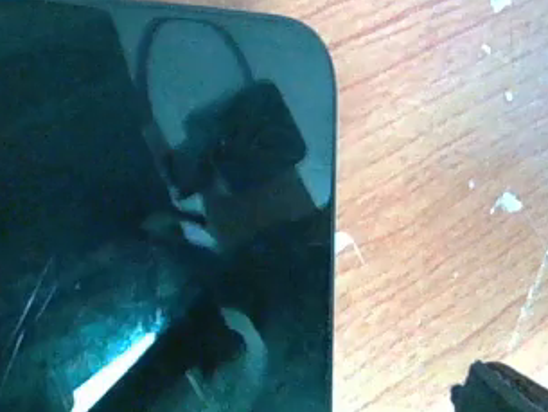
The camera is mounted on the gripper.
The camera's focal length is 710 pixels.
What's the straight distance from the spot at pixel (114, 141) over to the phone @ (123, 295)? Use centimeters.
2.3 cm
What's the camera's distance to the phone @ (123, 295)? Use centimeters.
10.2 cm
please estimate depth for the spot at pixel (114, 141)
Use centimeters.
9.9 cm
